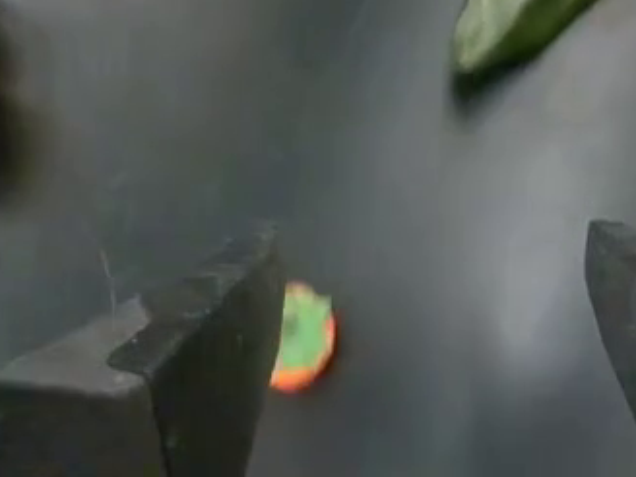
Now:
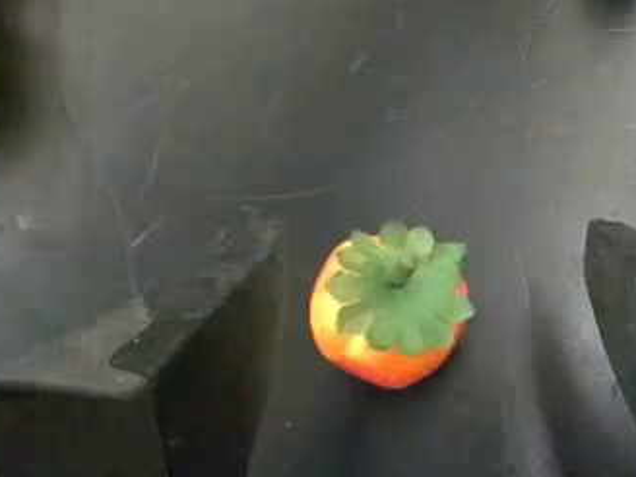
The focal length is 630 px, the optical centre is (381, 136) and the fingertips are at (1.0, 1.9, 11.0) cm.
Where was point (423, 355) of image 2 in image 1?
[305, 374]
